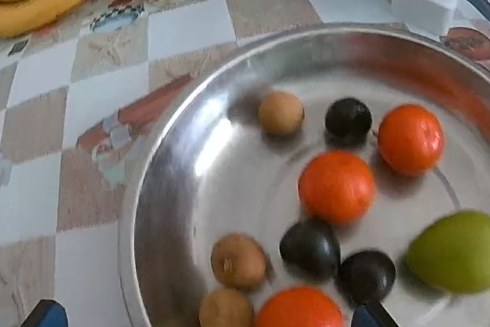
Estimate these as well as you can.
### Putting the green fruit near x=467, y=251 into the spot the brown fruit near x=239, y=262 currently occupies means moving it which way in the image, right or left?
Left.

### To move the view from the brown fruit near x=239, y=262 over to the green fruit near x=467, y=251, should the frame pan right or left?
Right.

